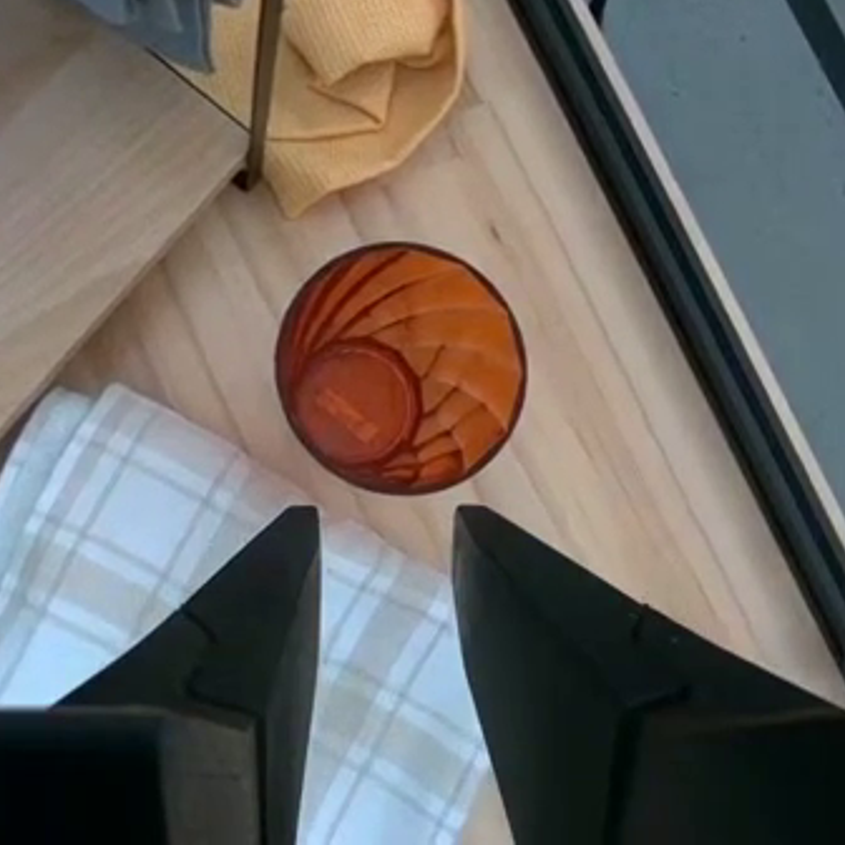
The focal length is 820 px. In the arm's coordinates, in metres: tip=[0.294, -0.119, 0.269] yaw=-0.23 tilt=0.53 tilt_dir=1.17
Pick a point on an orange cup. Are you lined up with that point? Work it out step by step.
Orange cup: at (401, 368)
Going straight down, the gripper lands at: (288, 535)
Error right in the image: about 0.055 m
Error up in the image: about 0.080 m
Image right, in the arm's axes = (cos(yaw), sin(yaw)) = (cos(-0.23), sin(-0.23)) = (0.974, -0.228)
Image up, in the arm's axes = (-sin(yaw), cos(yaw)) = (0.228, 0.974)
Move = error right * image right + error up * image up = 0.055 * (0.974, -0.228) + 0.080 * (0.228, 0.974) = (0.072, 0.065) m
Goal = tip + move = (0.294, -0.119) + (0.072, 0.065) = (0.366, -0.054) m
Length of the move = sqrt(0.072^2 + 0.065^2) = 0.097 m
Lined up (within 0.02 m)? 0.097 >= 0.02, so no
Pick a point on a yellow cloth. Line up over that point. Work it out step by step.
Yellow cloth: at (365, 66)
Going straight down, the gripper lands at: (288, 535)
Error right in the image: about 0.036 m
Error up in the image: about 0.225 m
Image right, in the arm's axes = (cos(yaw), sin(yaw)) = (cos(-0.23), sin(-0.23)) = (0.974, -0.228)
Image up, in the arm's axes = (-sin(yaw), cos(yaw)) = (0.228, 0.974)
Move = error right * image right + error up * image up = 0.036 * (0.974, -0.228) + 0.225 * (0.228, 0.974) = (0.086, 0.211) m
Goal = tip + move = (0.294, -0.119) + (0.086, 0.211) = (0.380, 0.092) m
Length of the move = sqrt(0.086^2 + 0.211^2) = 0.228 m
Lined up already (within 0.02 m)? 0.228 >= 0.02, so no
